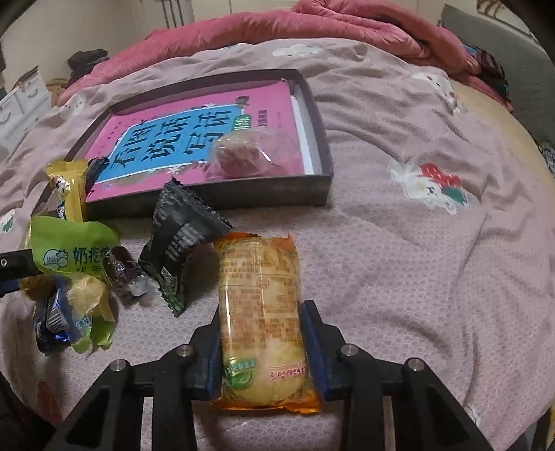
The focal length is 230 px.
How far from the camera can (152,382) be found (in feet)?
0.183

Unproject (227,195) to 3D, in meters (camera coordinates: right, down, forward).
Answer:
(-0.031, -0.019, 0.140)

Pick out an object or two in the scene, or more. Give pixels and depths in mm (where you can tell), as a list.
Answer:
- pink duvet (307, 22)
- mauve patterned bedspread (418, 248): 127 mm
- green packet (70, 248)
- orange-edged cake packet (259, 278): 101 mm
- black packet (178, 237): 110 mm
- clear-wrapped round pastry (241, 156)

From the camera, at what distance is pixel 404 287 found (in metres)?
0.112

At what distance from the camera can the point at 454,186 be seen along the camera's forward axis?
174 millimetres

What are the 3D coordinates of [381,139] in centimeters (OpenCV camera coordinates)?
(10.6, -9.0, 20.5)

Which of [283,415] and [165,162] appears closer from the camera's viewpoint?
[283,415]

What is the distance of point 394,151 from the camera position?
0.665ft

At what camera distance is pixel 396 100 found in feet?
0.747

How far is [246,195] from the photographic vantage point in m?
0.142

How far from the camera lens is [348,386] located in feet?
0.192

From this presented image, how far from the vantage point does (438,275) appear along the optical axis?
4.46 inches

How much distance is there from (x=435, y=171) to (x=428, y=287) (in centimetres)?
14.0

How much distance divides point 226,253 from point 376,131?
0.198 metres

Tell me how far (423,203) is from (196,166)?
0.188 m

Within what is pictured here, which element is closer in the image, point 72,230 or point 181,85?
point 72,230

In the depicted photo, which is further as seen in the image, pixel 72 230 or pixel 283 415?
pixel 72 230

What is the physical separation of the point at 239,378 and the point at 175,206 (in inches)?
3.72
